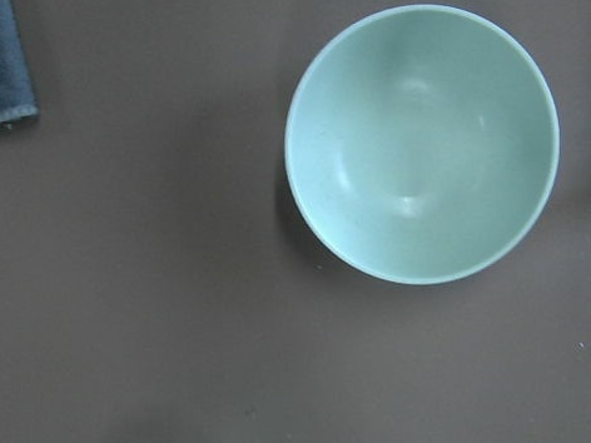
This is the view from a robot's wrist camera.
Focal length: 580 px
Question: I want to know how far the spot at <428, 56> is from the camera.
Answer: 0.300 metres

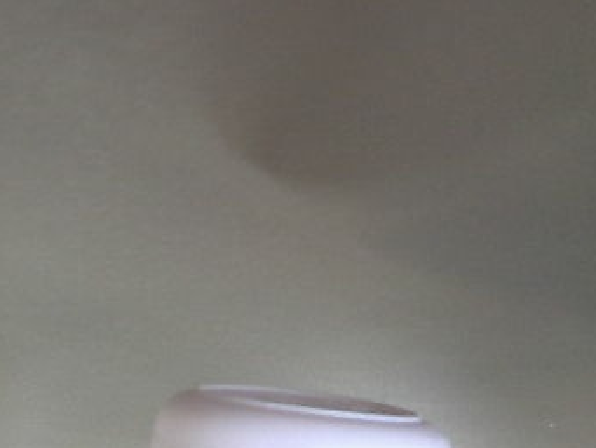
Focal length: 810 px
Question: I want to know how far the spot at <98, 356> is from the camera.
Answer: 0.294 metres

